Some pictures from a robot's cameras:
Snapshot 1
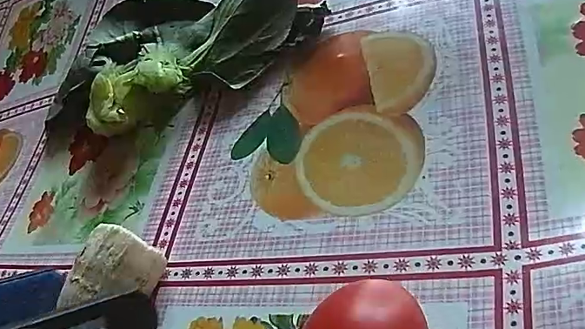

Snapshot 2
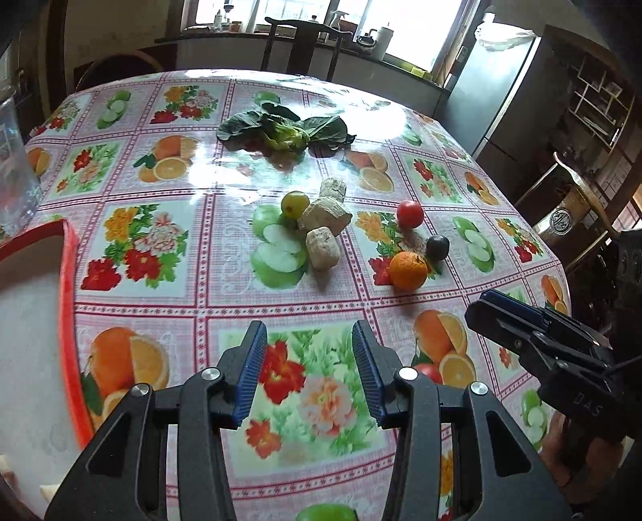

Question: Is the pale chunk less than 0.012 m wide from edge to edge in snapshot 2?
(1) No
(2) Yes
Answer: 1

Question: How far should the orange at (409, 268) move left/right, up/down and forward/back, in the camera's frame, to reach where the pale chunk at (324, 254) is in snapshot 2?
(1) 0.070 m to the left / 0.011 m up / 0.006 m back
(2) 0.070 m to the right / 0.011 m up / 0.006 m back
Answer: 1

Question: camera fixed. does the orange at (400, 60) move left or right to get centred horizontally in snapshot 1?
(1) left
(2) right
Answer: 1

